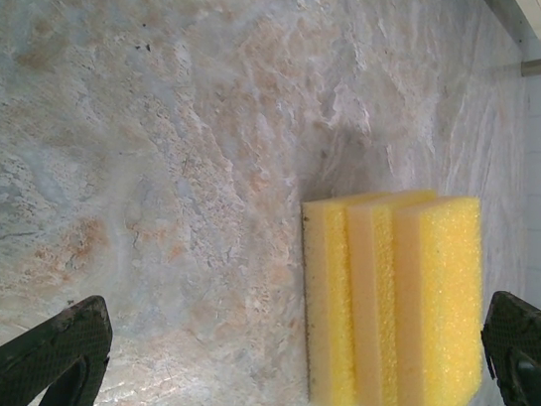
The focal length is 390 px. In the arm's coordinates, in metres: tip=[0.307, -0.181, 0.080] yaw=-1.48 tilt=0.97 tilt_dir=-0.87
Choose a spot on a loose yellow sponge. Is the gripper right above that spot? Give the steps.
Loose yellow sponge: at (397, 303)
Where the gripper would land: (144, 273)
Error right in the image: about 0.107 m
Error up in the image: about -0.027 m
Image right, in the arm's axes = (cos(yaw), sin(yaw)) = (cos(-1.48), sin(-1.48)) = (0.091, -0.996)
Image up, in the arm's axes = (-sin(yaw), cos(yaw)) = (0.996, 0.091)
Move = error right * image right + error up * image up = 0.107 * (0.091, -0.996) + (-0.027) * (0.996, 0.091) = (-0.017, -0.109) m
New position = tip + move = (0.307, -0.181) + (-0.017, -0.109) = (0.290, -0.290) m
Distance to move = sqrt((-0.017)^2 + (-0.109)^2) = 0.110 m
Lined up (within 0.02 m)? 0.110 >= 0.02, so no
